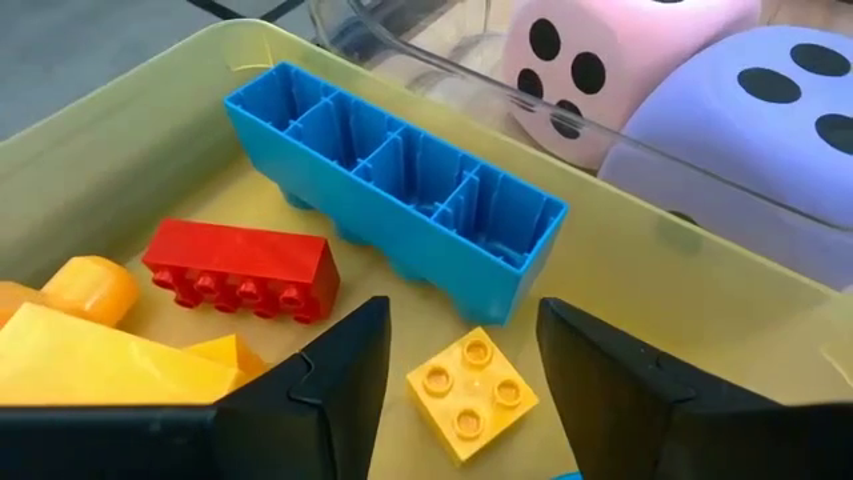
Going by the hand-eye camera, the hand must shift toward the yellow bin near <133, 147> up.
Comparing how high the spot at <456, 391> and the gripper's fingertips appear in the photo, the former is lower.
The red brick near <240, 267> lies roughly 86 mm from the fingertips.
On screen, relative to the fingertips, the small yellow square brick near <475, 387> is lower.
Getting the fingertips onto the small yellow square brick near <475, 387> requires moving 5 mm to the right, 36 mm down and 20 mm forward.
